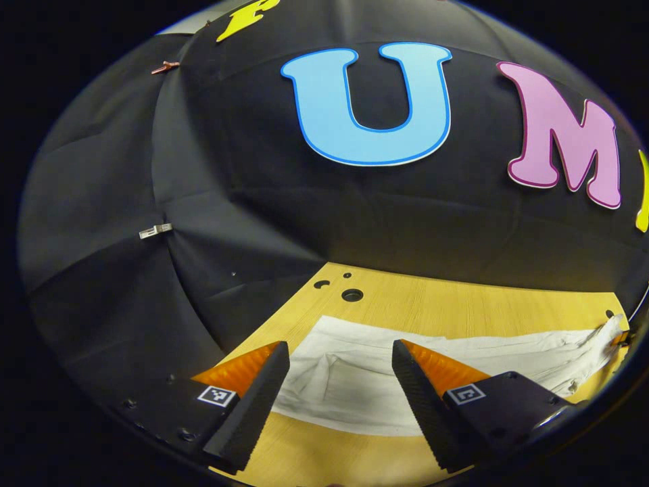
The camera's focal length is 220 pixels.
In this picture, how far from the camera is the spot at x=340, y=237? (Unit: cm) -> 57.4
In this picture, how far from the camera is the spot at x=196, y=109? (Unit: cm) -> 46.0
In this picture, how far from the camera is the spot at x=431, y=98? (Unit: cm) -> 25.3
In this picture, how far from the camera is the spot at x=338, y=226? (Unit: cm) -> 54.8
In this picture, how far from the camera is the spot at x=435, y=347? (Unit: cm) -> 31.4
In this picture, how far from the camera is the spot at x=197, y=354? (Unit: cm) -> 59.0
